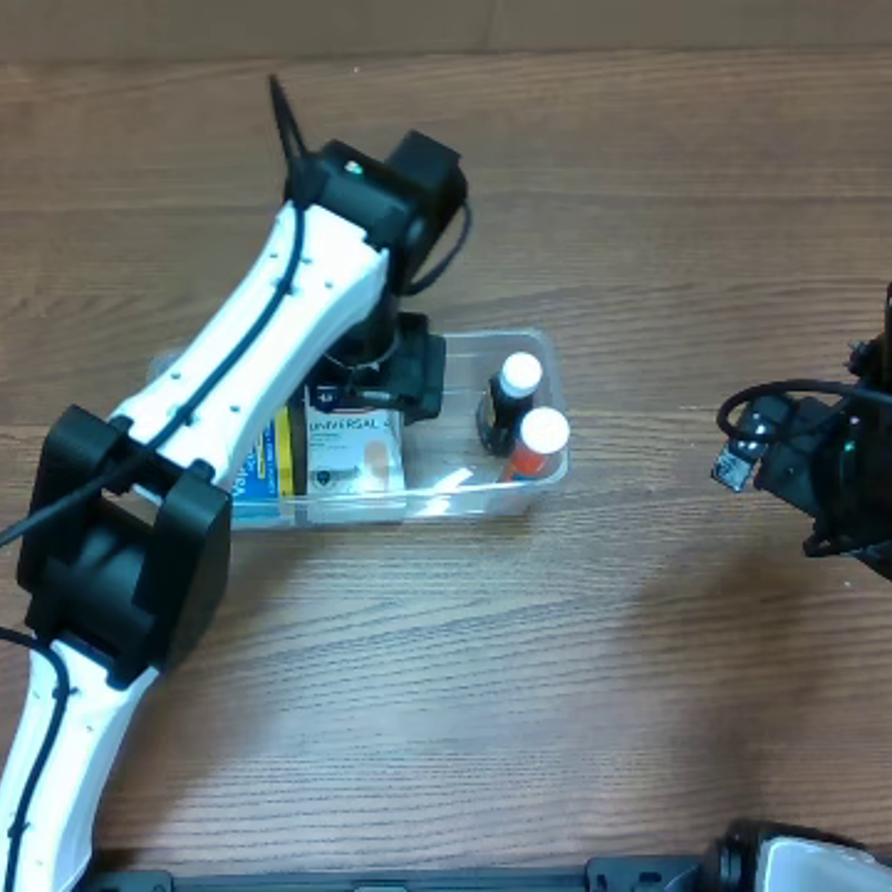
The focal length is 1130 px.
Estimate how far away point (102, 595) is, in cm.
55.4
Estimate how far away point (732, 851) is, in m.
0.71
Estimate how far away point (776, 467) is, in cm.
68.6
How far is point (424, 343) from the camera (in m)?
0.79
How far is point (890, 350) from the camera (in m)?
0.62
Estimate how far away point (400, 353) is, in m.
0.79
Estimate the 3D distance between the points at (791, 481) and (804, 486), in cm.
0.8
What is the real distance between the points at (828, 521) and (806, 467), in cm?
3.5
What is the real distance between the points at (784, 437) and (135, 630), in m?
0.41
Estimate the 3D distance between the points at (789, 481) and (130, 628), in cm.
40.4
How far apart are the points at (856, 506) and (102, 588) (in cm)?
42.6
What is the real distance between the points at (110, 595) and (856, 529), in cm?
44.5
